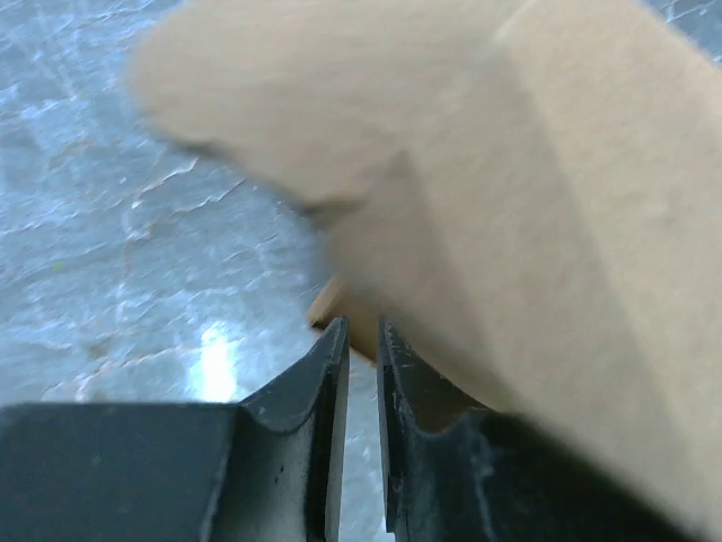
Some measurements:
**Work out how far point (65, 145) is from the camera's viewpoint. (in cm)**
22.5 cm

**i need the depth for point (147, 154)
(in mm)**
230 mm

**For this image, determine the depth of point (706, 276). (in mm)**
255 mm

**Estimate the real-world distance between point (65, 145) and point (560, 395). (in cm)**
28.9 cm

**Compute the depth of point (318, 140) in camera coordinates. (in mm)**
242 mm

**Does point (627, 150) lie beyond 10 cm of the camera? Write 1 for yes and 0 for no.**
1

